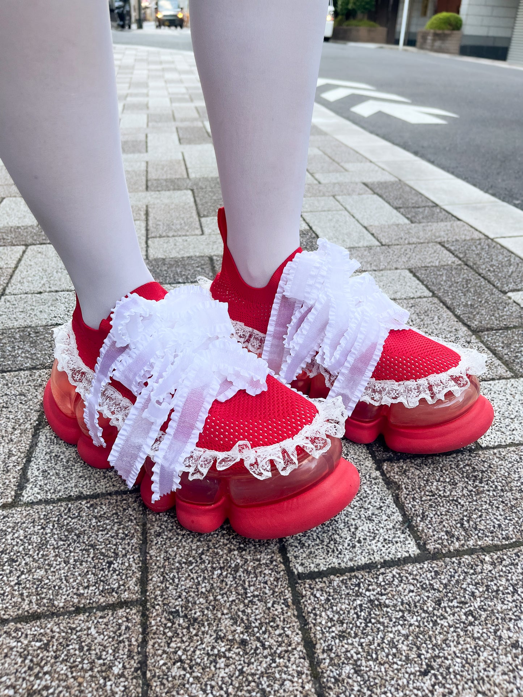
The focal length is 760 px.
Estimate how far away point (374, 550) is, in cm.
56.4
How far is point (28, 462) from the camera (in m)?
0.65
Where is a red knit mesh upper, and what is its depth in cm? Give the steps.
Position in the image: (227, 415)
Opposite edges: (72, 324), (296, 433)
Apparent size = sqrt((296 - 72)**2 + (433 - 324)**2) = 249 px
True size ~ 18.5 cm
Distance from the camera = focal length * true size / apparent size = 760 * 18.5 / 249 = 56.5 cm
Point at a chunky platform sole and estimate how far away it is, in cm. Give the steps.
Position in the image: (224, 509)
Opposite edges: (51, 428), (336, 514)
Apparent size = sqrt((336 - 51)**2 + (514 - 428)**2) = 298 px
True size ~ 22.1 cm
Distance from the camera = focal length * true size / apparent size = 760 * 22.1 / 298 = 56.4 cm
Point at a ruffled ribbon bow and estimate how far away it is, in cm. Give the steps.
Position in the image: (169, 378)
Opposite edges: (127, 484), (203, 290)
Apparent size = sqrt((203 - 127)**2 + (484 - 290)**2) = 208 px
True size ~ 15.7 cm
Distance from the camera = focal length * true size / apparent size = 760 * 15.7 / 208 = 57.4 cm
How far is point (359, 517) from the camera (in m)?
0.59
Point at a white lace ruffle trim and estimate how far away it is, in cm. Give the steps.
Position in the image: (200, 456)
Opposite edges: (58, 368), (321, 454)
Apparent size = sqrt((321 - 58)**2 + (454 - 368)**2) = 277 px
True size ~ 20.4 cm
Distance from the camera = focal length * true size / apparent size = 760 * 20.4 / 277 = 56.0 cm
